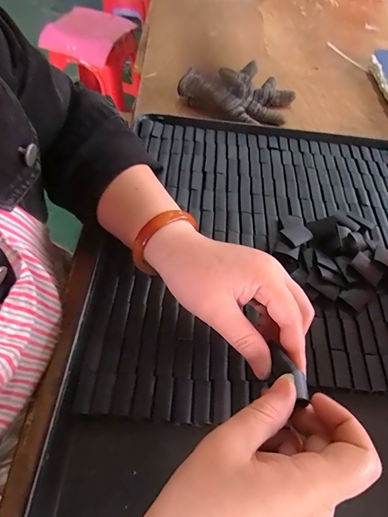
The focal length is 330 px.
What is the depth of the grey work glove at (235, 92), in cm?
53.1
